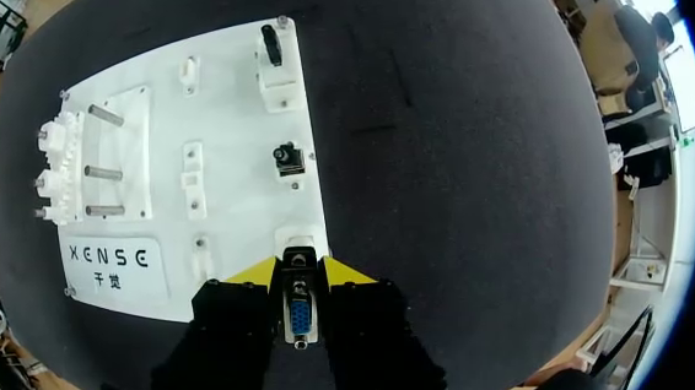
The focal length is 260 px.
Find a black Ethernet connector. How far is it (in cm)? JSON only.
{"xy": [290, 157], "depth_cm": 16.6}
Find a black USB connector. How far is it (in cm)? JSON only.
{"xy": [267, 43], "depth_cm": 15.3}
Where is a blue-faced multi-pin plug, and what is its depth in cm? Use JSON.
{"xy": [298, 314], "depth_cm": 9.7}
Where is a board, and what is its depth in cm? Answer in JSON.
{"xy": [241, 125], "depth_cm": 19.2}
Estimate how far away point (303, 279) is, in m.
0.106
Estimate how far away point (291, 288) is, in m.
0.103
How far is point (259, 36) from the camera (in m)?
0.203
